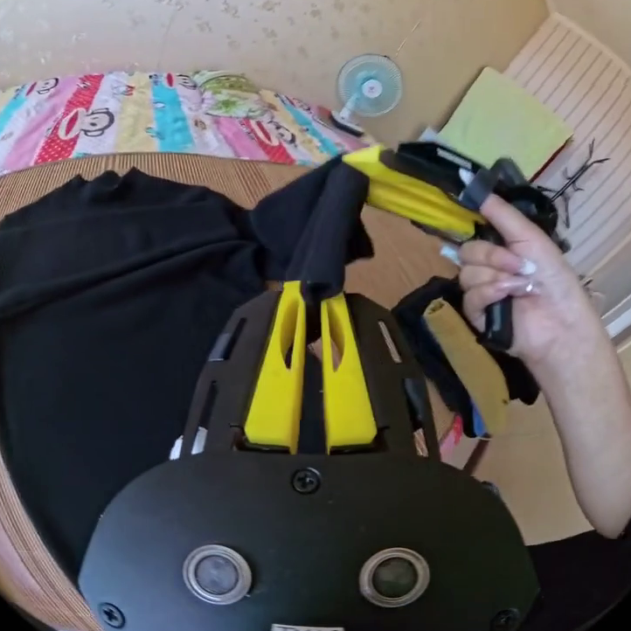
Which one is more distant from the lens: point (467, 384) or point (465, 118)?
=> The farther one is point (465, 118).
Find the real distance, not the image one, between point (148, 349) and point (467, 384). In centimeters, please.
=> roughly 56.6 centimetres
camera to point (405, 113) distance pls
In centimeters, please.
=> 157.9 centimetres or so.
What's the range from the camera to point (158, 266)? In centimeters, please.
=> Somewhere near 32.9 centimetres.
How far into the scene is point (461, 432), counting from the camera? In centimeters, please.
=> Approximately 46.7 centimetres.
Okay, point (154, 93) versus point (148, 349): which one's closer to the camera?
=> Point (148, 349).
